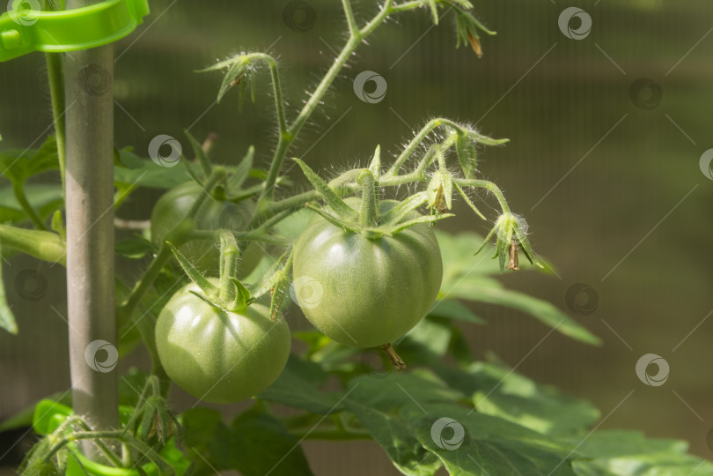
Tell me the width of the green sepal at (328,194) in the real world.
4 mm
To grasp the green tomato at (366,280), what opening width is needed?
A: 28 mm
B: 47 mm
B
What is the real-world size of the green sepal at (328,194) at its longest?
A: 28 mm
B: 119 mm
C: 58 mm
A
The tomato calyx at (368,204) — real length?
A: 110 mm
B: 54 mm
B
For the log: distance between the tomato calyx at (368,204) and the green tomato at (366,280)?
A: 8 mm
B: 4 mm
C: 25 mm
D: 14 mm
C
